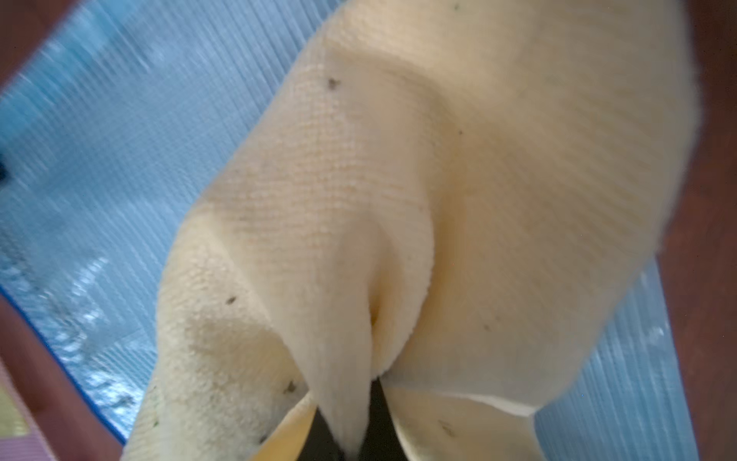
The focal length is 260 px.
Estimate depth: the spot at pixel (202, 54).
That's 8 cm.
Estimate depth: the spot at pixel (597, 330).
That's 9 cm.
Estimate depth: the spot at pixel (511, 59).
That's 6 cm.
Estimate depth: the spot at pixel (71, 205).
That's 10 cm.
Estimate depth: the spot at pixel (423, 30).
That's 6 cm.
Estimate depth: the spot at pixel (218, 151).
That's 9 cm.
